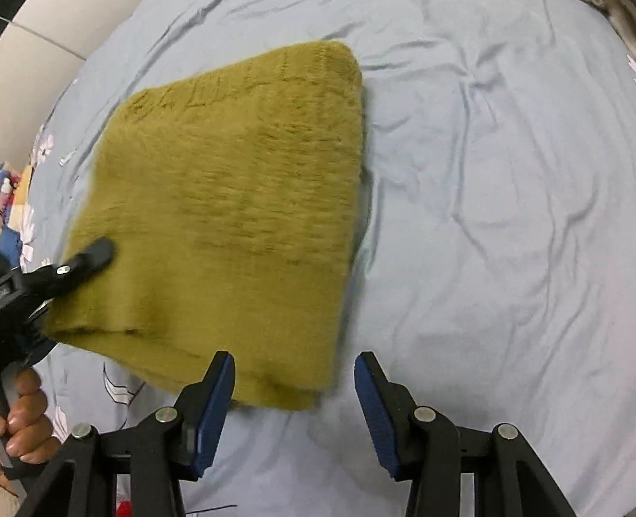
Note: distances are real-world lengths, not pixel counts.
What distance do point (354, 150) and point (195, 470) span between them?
0.174m

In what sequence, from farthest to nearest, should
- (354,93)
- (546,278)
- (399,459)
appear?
(354,93) > (546,278) > (399,459)

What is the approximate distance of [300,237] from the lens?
15.9 centimetres

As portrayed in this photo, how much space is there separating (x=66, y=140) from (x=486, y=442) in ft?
2.762

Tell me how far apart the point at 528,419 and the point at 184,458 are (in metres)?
0.168

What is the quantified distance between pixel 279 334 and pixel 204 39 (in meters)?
0.399

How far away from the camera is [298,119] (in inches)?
6.52

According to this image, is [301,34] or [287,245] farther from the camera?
[301,34]

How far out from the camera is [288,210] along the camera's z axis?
0.161 m

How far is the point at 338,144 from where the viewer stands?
16.7cm

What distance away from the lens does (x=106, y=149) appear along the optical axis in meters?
0.176

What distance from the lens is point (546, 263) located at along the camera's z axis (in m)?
0.128

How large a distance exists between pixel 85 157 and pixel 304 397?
0.540 meters

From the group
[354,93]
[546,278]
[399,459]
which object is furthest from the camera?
[354,93]

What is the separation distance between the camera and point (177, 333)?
16.0 centimetres

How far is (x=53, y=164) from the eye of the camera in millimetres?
491

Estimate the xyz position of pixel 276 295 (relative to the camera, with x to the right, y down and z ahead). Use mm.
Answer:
(-22, 20, 160)

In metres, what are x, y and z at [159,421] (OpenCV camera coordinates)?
(-0.044, 0.046, 0.066)

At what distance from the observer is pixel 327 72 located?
16.7 cm

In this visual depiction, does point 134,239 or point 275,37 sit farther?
point 275,37

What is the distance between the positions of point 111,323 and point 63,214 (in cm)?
42.5

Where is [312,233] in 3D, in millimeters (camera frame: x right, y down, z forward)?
(-3, -14, 159)

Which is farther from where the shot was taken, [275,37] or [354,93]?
[275,37]
